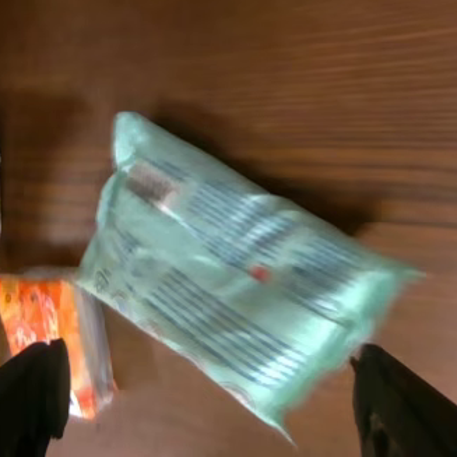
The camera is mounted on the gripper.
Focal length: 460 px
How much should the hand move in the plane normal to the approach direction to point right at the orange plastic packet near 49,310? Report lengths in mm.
72 mm to the left, 66 mm down.
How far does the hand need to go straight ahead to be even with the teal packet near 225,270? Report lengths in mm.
About 68 mm.
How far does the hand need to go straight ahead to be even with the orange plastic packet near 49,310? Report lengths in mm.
About 104 mm.
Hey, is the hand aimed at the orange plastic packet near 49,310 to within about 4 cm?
No.
